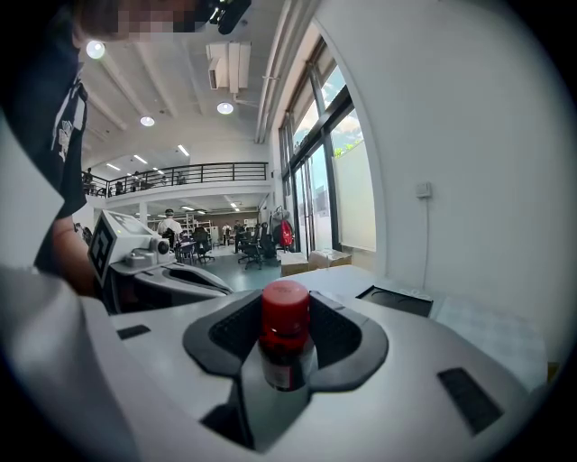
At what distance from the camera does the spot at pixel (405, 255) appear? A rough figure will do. approx. 0.7 metres
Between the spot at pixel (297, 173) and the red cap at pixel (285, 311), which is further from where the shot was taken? the spot at pixel (297, 173)
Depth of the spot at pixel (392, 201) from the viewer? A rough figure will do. approx. 0.8 metres
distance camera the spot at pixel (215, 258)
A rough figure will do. approx. 4.3 metres
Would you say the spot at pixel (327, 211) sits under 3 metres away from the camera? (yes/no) yes
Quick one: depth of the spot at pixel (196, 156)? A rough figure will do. approx. 4.3 metres
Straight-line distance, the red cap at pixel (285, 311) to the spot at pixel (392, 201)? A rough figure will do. approx. 1.0 metres
